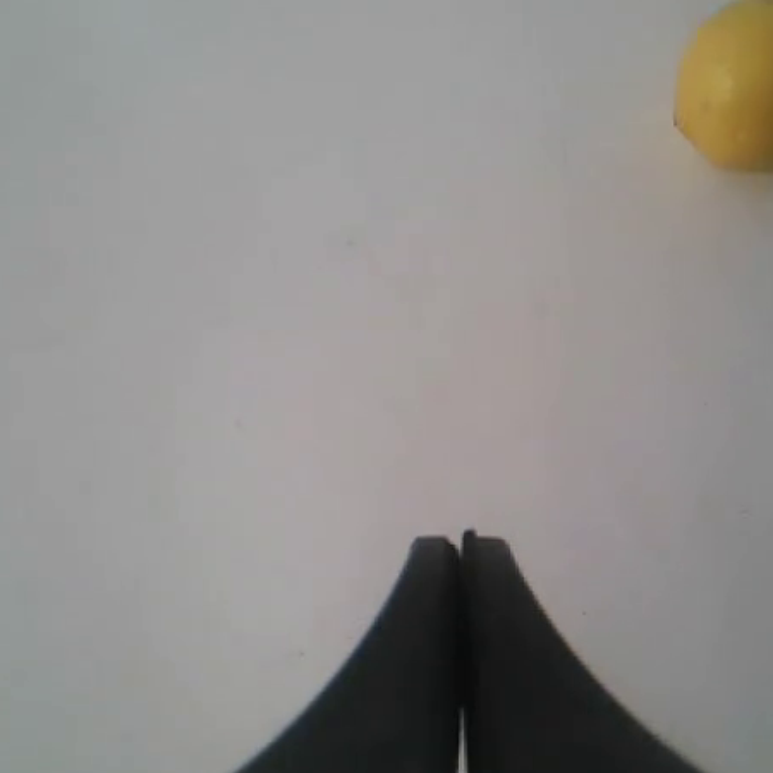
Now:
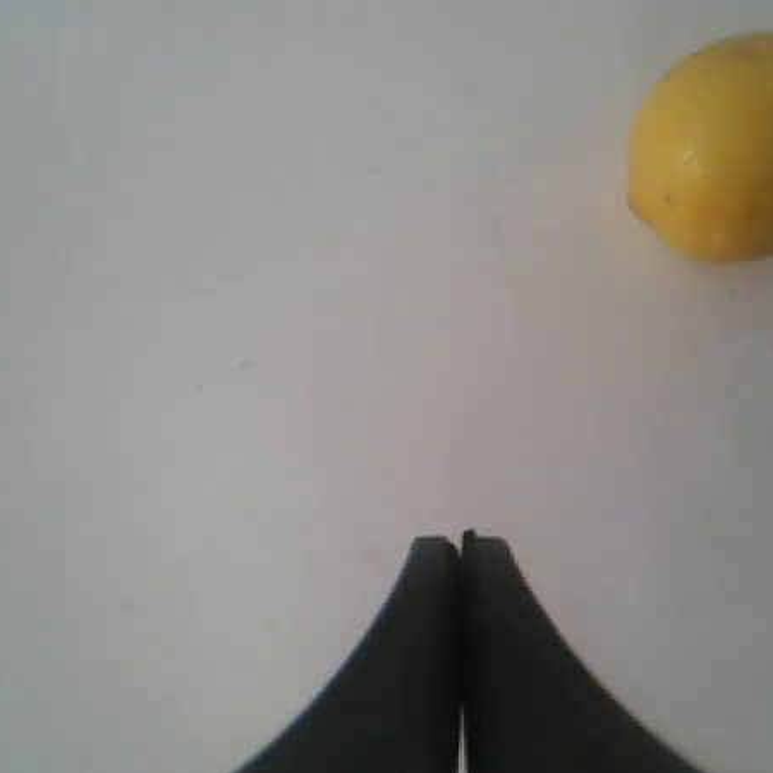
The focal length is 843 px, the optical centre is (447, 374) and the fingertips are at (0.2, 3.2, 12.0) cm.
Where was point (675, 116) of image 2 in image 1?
[713, 40]
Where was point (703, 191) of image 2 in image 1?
[731, 96]
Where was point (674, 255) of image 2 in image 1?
[712, 170]
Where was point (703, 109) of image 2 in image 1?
[735, 33]
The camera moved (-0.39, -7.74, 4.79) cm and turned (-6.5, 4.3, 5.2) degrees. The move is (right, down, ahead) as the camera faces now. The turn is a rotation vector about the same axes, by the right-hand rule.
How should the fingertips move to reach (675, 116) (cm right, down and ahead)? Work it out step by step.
In image 1: (713, 40)
Lens distortion: small
Corrected for the turn = (713, 40) rotated by (6.5, -4.3, -5.2) degrees = (621, -89)
Parallax in y = -89 − 116 = -205 px
Pixels from centre = -89 − 374 = -463 px
Depth = (focal length × move down − pixels from centre × move ahead) ÷ parallax = (843 × (-7.74) − (-463) × 4.79) ÷ (-205) = (-6524.82 − (-2217.77)) ÷ (-205) = -4307.05 ÷ (-205) = 21.0 cm
Right of the camera = (x − centre x) × depth ÷ focal length = (675 − 447) × 21.0 ÷ 843 = 5.7 cm
Down from the camera = (y − centre y) × depth ÷ focal length = (116 − 374) × 21.0 ÷ 843 = -6.4 cm
From the fingertips = (right, down, depth) − fingertips = (5.7, -6.4, 21.0) − (0.2, 3.2, 12.0) = (5.5, -9.6, 9.0) cm
Would closing now pinch that exact spot? no
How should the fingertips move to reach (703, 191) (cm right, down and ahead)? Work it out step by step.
In image 1: (731, 96)
Lens distortion: small
Corrected for the turn = (731, 96) rotated by (6.5, -4.3, -5.2) degrees = (643, -30)
Parallax in y = -30 − 191 = -221 px
Pixels from centre = -30 − 374 = -404 px
Depth = (focal length × move down − pixels from centre × move ahead) ÷ parallax = (843 × (-7.74) − (-404) × 4.79) ÷ (-221) = (-6524.82 − (-1935.16)) ÷ (-221) = -4589.66 ÷ (-221) = 20.8 cm
Right of the camera = (x − centre x) × depth ÷ focal length = (703 − 447) × 20.8 ÷ 843 = 6.3 cm
Down from the camera = (y − centre y) × depth ÷ focal length = (191 − 374) × 20.8 ÷ 843 = -4.5 cm
From the fingertips = (right, down, depth) − fingertips = (6.3, -4.5, 20.8) − (0.2, 3.2, 12.0) = (6.1, -7.7, 8.8) cm
Would closing now pinch that exact spot? no
